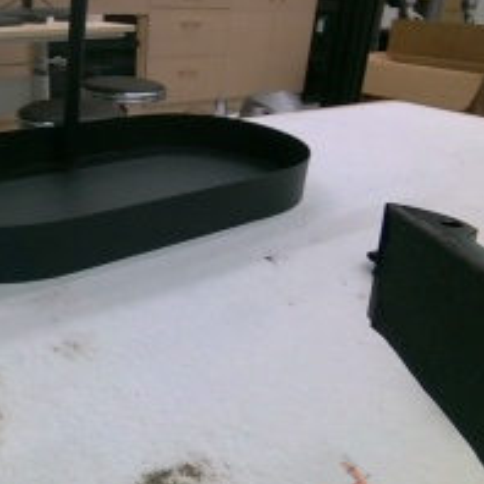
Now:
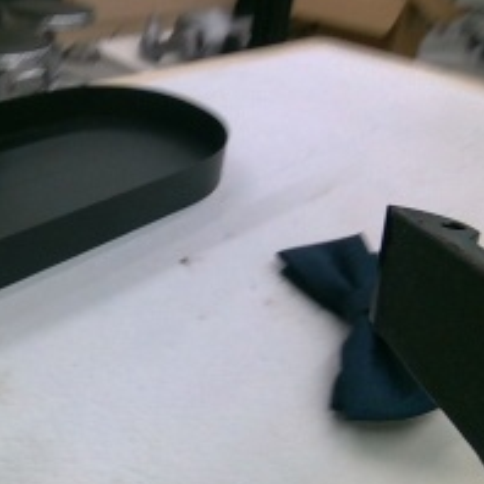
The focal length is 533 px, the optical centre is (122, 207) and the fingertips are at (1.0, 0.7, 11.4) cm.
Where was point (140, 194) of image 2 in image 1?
[218, 196]
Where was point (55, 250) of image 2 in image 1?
[137, 241]
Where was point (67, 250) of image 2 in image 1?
[150, 242]
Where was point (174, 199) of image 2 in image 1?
[255, 206]
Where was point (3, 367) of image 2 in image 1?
[88, 331]
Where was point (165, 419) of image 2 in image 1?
[257, 385]
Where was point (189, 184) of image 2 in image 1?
[268, 193]
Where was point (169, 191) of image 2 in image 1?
[249, 198]
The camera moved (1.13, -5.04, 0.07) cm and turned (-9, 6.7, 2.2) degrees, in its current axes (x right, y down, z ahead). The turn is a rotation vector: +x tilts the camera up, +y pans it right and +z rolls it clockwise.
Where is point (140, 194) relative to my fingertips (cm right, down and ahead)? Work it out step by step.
In image 1: (218, 196)
Lens distortion: small
Without the rotation = (218, 196) rotated by (9, -6.7, -2.2) degrees = (154, 109)
Disparity in y = 109 - 194 = -85 px
Pixels from centre = 109 - 207 = -98 px
Depth = (focal length * move down - pixels from centre * move ahead) / disparity = (533 * (-5.04) - (-98) * 0.07) / (-85) = (-2686.32 - (-6.86)) / (-85) = -2679.46 / (-85) = 31.5 cm
Right of the camera = (x - centre x) * depth / focal length = (140 - 122) * 31.5 / 533 = 1.1 cm
Down from the camera = (y - centre y) * depth / focal length = (194 - 207) * 31.5 / 533 = -0.8 cm
From the fingertips = (right, down, depth) - fingertips = (1.1, -0.8, 31.5) - (1.0, 0.7, 11.4) = (0.1, -1.5, 20.1) cm
Would closing now pinch that exact spot? no
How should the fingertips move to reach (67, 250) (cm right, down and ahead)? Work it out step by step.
In image 1: (150, 242)
Lens distortion: small
Without the rotation = (150, 242) rotated by (9, -6.7, -2.2) degrees = (87, 158)
Disparity in y = 158 - 250 = -92 px
Pixels from centre = 158 - 207 = -49 px
Depth = (focal length * move down - pixels from centre * move ahead) / disparity = (533 * (-5.04) - (-49) * 0.07) / (-92) = (-2686.32 - (-3.43)) / (-92) = -2682.89 / (-92) = 29.2 cm
Right of the camera = (x - centre x) * depth / focal length = (67 - 122) * 29.2 / 533 = -3.0 cm
Down from the camera = (y - centre y) * depth / focal length = (250 - 207) * 29.2 / 533 = 2.4 cm
From the fingertips = (right, down, depth) - fingertips = (-3.0, 2.4, 29.2) - (1.0, 0.7, 11.4) = (-4.0, 1.7, 17.8) cm
Would closing now pinch that exact spot? no
